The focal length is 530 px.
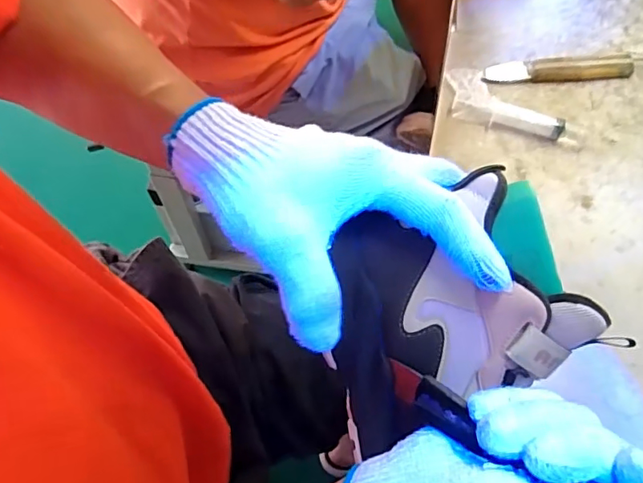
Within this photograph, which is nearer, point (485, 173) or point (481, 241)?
point (481, 241)

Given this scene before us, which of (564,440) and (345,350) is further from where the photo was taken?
(345,350)

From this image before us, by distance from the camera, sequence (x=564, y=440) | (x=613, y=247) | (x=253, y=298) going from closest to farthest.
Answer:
(x=564, y=440) < (x=613, y=247) < (x=253, y=298)

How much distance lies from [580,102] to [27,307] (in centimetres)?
54.9

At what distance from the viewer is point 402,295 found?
0.955ft

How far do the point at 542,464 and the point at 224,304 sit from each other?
1.332ft

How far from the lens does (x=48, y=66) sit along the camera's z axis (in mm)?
334

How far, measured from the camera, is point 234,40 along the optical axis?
2.262ft

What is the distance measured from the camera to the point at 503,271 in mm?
276

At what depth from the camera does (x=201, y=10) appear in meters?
0.655

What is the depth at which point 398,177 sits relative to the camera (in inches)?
10.96

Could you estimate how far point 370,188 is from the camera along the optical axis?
276mm

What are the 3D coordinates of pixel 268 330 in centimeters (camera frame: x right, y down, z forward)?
(-5.5, 9.6, 56.8)

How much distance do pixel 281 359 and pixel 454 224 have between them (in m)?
0.331

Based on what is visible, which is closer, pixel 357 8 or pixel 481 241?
pixel 481 241

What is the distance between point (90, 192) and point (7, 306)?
763 mm

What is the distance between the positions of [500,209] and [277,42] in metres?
0.500

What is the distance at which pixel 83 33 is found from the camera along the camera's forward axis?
0.323 meters

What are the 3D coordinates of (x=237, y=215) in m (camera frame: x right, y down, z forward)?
(-0.041, -0.012, 0.269)

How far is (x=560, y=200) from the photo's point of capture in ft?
1.673

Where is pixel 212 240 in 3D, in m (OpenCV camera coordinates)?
(-0.234, 0.000, 1.163)

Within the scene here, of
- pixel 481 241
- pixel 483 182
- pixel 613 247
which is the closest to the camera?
pixel 481 241

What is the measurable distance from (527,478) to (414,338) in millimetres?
93
